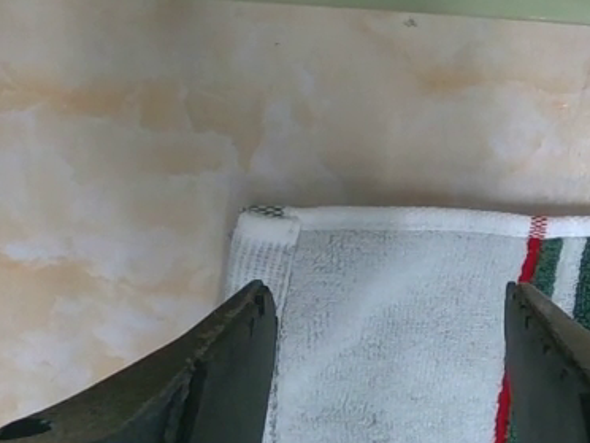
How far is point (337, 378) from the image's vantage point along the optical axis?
0.209 metres

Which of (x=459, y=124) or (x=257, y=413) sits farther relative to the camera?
(x=459, y=124)

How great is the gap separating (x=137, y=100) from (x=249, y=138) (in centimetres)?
3.1

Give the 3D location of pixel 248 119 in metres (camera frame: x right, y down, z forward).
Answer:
(-0.012, -0.028, 0.191)

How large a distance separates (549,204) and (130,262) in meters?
0.122

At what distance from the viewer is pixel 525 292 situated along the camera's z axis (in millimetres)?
135

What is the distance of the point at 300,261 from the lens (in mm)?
196

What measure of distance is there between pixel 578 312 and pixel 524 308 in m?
0.086

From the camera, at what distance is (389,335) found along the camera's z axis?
20.4 centimetres

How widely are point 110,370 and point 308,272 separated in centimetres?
6.6

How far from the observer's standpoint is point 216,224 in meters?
0.198

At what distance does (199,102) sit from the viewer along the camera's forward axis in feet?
0.625

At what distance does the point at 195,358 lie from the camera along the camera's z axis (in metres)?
0.104

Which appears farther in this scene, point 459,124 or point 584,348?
point 459,124

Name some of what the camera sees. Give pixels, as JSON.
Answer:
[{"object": "plain white band", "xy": [389, 340]}]

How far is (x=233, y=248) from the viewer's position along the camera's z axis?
0.650 ft

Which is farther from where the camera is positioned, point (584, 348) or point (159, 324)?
point (159, 324)

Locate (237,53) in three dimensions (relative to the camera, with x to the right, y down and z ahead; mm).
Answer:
(-15, -45, 187)
